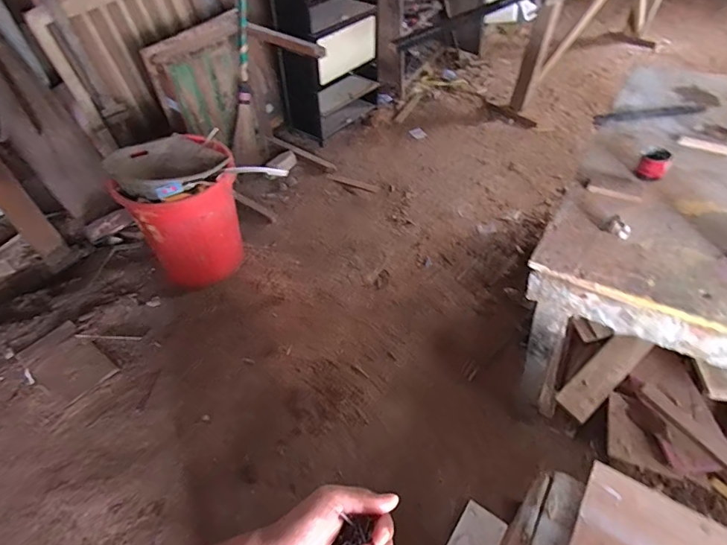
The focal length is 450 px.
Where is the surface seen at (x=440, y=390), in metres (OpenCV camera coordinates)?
(0.284, 0.431, 1.666)

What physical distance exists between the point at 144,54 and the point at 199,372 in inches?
56.01

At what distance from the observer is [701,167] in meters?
1.176

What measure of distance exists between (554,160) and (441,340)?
4.552 ft

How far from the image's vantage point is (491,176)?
240.4cm

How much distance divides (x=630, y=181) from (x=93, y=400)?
6.274ft

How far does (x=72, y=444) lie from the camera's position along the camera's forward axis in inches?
61.34

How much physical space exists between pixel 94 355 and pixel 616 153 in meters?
1.981

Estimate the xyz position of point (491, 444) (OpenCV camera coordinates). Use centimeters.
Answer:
(42.8, 56.9, 151.5)

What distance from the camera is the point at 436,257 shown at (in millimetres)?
2103

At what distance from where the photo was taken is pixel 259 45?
226.9 cm

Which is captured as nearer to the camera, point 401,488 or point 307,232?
point 401,488

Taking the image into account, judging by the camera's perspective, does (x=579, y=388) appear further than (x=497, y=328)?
No

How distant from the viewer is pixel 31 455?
60.51 inches

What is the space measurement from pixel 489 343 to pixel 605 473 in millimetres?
969

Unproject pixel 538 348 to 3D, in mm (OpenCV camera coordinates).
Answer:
(486, 210, 1250)

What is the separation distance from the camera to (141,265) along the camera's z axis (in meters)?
2.055

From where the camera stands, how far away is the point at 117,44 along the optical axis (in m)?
2.257

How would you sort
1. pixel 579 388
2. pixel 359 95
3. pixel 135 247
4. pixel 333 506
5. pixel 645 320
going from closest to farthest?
pixel 333 506 → pixel 645 320 → pixel 579 388 → pixel 135 247 → pixel 359 95

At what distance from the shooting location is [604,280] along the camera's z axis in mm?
985

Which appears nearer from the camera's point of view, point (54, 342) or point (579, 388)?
point (579, 388)

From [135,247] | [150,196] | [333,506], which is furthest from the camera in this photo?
[135,247]

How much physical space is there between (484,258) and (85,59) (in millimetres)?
2053
